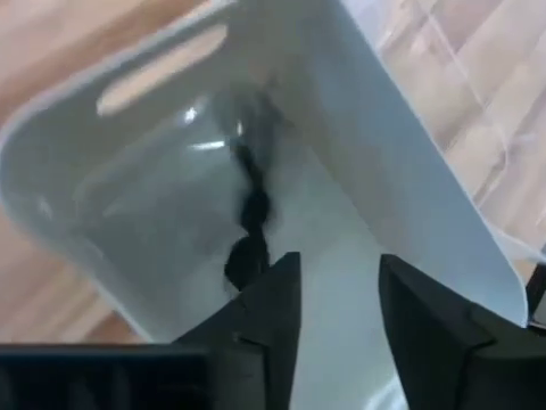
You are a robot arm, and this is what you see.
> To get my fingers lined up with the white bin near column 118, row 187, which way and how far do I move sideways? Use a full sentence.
The TCP must translate sideways to align with the white bin near column 118, row 187, by 100 millimetres to the left.
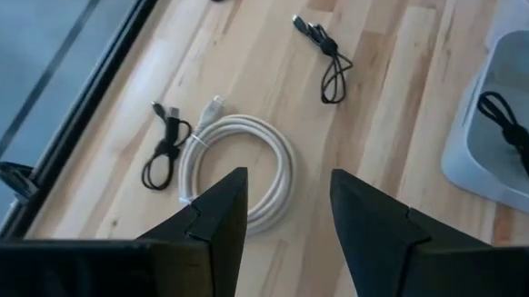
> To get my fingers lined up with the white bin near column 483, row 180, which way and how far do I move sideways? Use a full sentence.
The TCP must translate sideways to align with the white bin near column 483, row 180, by 175 millimetres to the right.
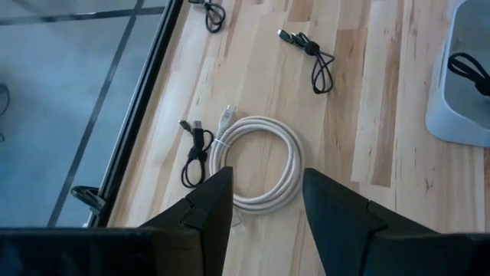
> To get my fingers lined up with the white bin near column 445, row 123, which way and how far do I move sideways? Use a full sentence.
The TCP must translate sideways to align with the white bin, by 197 millimetres to the right.
